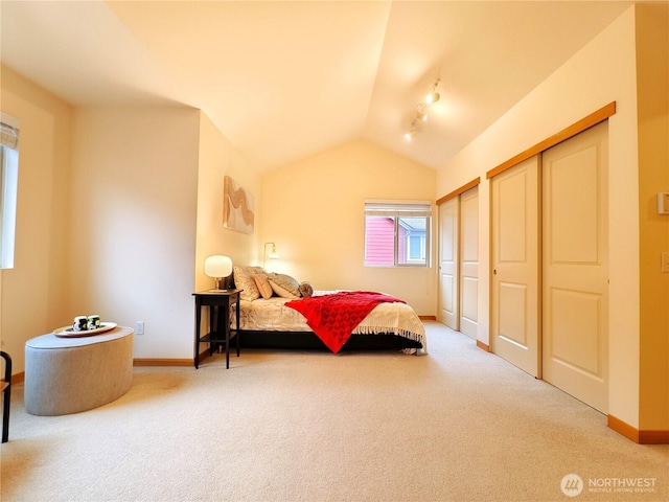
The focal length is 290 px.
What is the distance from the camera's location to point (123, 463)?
4.70 ft

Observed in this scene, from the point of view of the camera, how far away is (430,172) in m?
5.33

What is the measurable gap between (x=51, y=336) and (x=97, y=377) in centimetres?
50

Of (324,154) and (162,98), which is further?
(324,154)

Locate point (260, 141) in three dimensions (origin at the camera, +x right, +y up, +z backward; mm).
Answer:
(-1012, 1500, -4047)

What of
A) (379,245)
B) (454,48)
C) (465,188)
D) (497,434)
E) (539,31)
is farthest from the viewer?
(379,245)

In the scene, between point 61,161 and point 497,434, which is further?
point 61,161

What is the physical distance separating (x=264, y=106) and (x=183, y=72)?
961mm

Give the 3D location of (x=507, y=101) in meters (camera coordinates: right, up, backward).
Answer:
(1.74, 1.50, -2.96)

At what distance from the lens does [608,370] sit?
6.28 feet

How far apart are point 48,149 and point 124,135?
0.60 meters

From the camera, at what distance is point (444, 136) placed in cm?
410

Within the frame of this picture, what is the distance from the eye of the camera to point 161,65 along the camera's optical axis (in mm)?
2297

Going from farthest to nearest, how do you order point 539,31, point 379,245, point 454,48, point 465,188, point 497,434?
point 379,245 > point 465,188 > point 454,48 > point 539,31 > point 497,434

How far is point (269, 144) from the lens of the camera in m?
4.25

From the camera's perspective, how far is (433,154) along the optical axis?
4750 mm

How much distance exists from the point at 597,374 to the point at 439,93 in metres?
2.97

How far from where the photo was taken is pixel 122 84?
2.47 meters

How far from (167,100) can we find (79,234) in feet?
5.00

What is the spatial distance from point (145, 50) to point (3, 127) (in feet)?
3.95

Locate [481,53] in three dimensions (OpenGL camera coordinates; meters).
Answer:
(1.28, 1.72, -2.57)

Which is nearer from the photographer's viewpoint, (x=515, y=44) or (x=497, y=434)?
(x=497, y=434)

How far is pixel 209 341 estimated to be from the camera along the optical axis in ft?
9.08
